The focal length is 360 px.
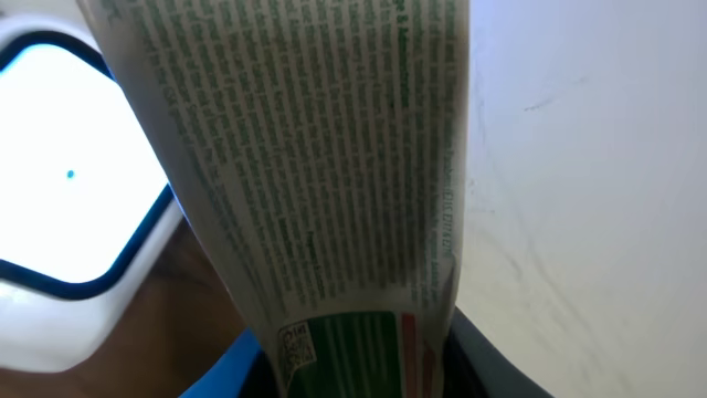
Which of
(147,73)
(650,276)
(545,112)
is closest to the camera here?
(147,73)

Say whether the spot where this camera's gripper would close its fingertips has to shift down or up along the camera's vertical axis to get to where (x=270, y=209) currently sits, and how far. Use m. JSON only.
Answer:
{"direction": "up", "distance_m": 0.033}

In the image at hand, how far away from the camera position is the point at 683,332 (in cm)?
22.5

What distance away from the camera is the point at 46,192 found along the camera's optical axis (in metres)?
0.120

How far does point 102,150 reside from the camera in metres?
0.130

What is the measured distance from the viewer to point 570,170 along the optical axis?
0.519 feet

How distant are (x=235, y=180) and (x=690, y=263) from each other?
9.05 inches

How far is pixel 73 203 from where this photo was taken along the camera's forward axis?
124mm

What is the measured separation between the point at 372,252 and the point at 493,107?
0.105m

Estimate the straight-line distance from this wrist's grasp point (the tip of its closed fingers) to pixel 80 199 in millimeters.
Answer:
106

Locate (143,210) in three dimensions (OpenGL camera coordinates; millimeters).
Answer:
(-79, -5, -137)

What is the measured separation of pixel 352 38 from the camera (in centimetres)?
5.3

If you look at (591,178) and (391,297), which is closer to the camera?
(391,297)

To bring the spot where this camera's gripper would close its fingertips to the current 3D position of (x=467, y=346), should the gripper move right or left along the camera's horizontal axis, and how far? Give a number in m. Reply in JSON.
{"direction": "right", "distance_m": 0.023}

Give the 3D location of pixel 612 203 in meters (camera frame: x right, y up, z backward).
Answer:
(0.122, -0.003, -0.165)

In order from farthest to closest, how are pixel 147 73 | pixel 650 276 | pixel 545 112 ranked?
pixel 650 276, pixel 545 112, pixel 147 73

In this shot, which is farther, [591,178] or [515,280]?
[515,280]

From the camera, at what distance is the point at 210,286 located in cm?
22.8

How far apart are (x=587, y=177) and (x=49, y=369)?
0.258 meters

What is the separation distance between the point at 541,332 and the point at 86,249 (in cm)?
29.4

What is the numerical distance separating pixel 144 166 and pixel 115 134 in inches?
0.59

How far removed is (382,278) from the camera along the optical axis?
7.0 cm

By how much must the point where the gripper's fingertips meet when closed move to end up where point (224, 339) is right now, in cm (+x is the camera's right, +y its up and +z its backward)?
(-7.9, -5.5, -13.0)

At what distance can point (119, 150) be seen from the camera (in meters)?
0.133

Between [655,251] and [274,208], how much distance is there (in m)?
0.206

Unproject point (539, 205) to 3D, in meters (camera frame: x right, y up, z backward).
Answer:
(0.094, -0.004, -0.177)
